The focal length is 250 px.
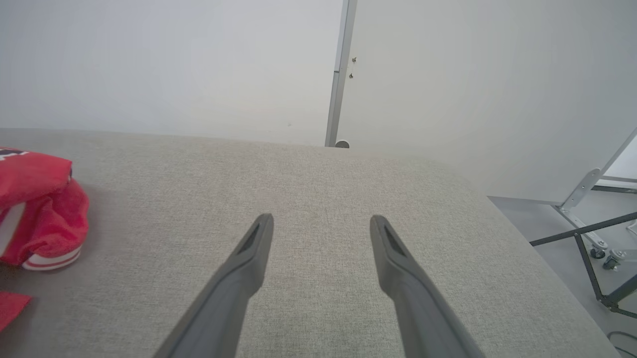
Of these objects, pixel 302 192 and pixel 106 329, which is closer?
pixel 106 329

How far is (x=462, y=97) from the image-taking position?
0.687m

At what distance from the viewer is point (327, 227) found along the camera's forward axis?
0.867ft

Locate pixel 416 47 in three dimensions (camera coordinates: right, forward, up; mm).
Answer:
(251, 615, 331)

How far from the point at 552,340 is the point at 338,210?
0.221 metres

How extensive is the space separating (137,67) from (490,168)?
3.492 ft

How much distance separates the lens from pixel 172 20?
503 mm

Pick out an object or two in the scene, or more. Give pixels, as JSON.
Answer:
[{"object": "garment", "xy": [35, 199]}]

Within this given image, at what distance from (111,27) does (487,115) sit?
38.53 inches

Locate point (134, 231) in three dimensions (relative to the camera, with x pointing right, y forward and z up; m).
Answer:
(-0.173, 0.228, -0.051)

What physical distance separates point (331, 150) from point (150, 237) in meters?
0.289

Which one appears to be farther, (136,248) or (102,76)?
(102,76)

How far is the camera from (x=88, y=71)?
55.0 centimetres

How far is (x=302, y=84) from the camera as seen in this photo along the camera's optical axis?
0.590 meters

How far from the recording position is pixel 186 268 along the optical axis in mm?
207

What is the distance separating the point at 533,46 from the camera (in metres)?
0.609

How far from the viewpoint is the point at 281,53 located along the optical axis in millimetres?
552

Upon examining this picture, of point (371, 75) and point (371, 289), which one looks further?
point (371, 75)
